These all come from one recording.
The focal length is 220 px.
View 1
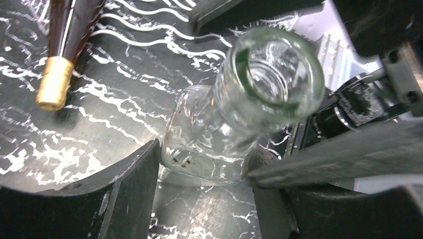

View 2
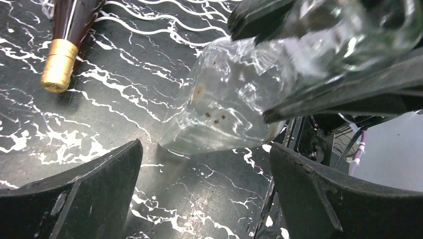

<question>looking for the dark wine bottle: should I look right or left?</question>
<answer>left</answer>
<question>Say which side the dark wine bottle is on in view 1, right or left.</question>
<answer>left</answer>
